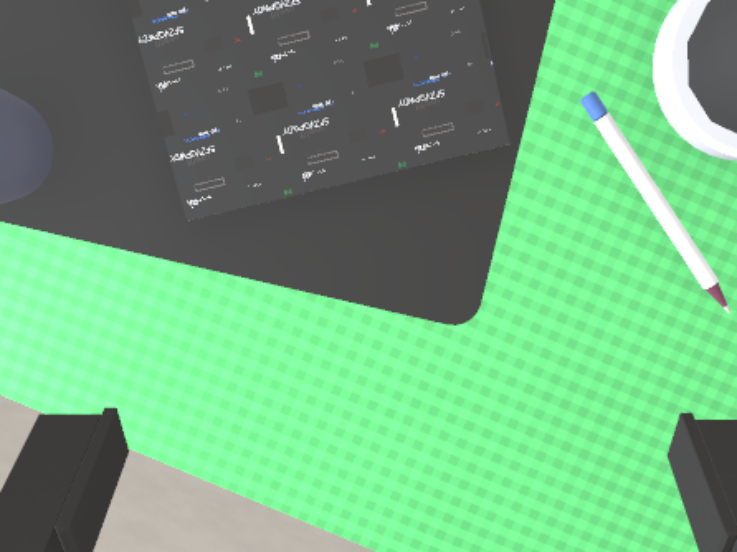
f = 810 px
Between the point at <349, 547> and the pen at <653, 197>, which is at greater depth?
The point at <349, 547>

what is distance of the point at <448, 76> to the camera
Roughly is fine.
38 centimeters

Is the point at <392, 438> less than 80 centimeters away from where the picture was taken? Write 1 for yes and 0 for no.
1

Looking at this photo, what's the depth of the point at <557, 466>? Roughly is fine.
40 centimeters

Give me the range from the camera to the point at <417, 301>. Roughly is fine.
40 centimeters

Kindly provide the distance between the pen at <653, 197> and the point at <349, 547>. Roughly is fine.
71 centimeters

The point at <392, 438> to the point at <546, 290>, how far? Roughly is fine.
11 centimeters

